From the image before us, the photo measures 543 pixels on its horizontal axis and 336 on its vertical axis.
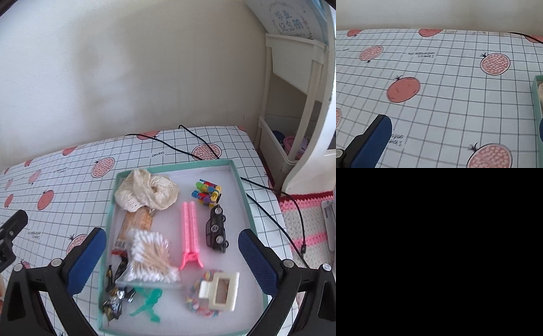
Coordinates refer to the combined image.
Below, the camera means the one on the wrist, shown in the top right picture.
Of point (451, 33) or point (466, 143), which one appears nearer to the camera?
point (466, 143)

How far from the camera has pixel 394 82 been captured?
0.369 m

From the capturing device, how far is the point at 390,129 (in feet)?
0.378

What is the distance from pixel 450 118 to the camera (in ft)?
0.964

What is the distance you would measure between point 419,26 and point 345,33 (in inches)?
11.18

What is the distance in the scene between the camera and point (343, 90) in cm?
37.6

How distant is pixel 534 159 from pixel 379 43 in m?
0.470

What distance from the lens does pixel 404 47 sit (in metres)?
0.447

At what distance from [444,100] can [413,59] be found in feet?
0.470

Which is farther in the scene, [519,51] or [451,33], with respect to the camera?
[451,33]

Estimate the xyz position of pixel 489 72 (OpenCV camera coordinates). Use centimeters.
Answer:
(10.3, -2.3, 34.8)

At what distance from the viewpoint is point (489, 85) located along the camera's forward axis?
1.071ft

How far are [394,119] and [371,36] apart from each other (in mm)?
322

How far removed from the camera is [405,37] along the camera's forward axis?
479 mm

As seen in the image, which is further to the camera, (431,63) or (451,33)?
(451,33)

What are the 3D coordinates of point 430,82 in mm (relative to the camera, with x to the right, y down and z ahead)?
(-19, -3, 355)

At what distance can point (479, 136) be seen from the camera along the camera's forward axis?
0.862ft
